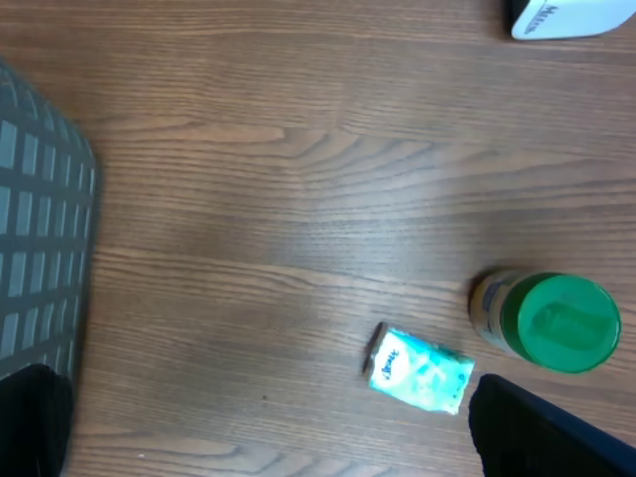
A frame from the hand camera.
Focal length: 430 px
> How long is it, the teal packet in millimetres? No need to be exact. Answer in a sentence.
Tip to tip, the teal packet measures about 76mm.
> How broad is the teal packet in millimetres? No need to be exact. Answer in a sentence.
Measured across, the teal packet comes to 51mm.
